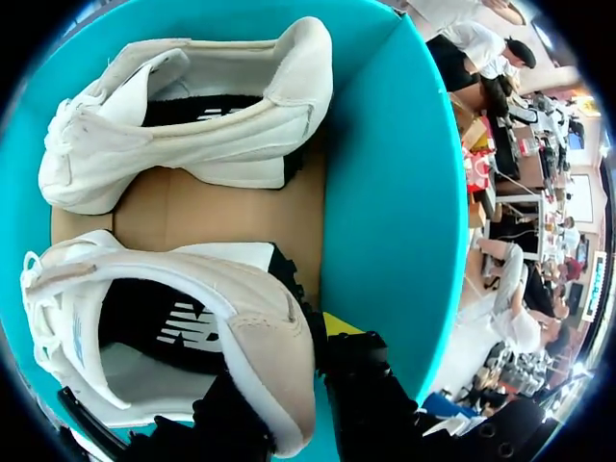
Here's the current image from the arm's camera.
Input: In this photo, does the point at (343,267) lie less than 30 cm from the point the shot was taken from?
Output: Yep
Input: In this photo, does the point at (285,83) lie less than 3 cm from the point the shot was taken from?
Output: Nope
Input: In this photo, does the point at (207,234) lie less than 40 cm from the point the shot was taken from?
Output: Yep
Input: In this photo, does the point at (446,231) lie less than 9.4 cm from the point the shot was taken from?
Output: Yep
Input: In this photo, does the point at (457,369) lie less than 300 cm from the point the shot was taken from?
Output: Yep
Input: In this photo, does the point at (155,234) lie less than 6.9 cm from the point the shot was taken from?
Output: Nope
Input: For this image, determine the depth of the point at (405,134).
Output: 8.2 cm
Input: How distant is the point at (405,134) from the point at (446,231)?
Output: 5.1 cm
